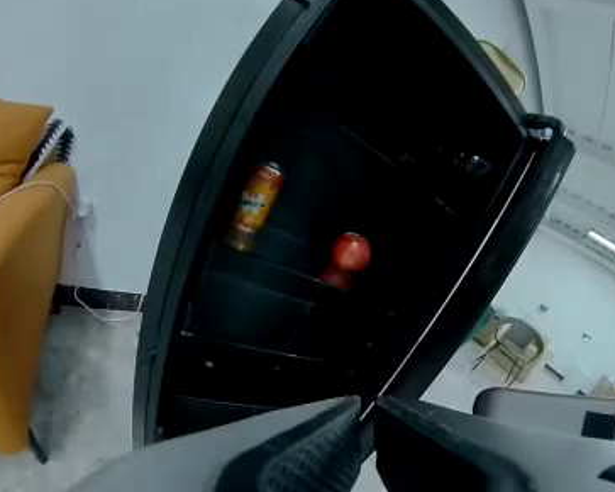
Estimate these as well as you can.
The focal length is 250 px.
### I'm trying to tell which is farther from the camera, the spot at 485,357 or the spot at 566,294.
the spot at 566,294

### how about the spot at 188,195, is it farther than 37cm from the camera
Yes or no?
no

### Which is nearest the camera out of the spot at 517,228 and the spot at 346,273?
the spot at 517,228

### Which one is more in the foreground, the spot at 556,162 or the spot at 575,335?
the spot at 556,162

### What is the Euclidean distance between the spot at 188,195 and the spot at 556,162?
approximately 44.0cm

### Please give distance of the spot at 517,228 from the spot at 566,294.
approximately 587.8cm

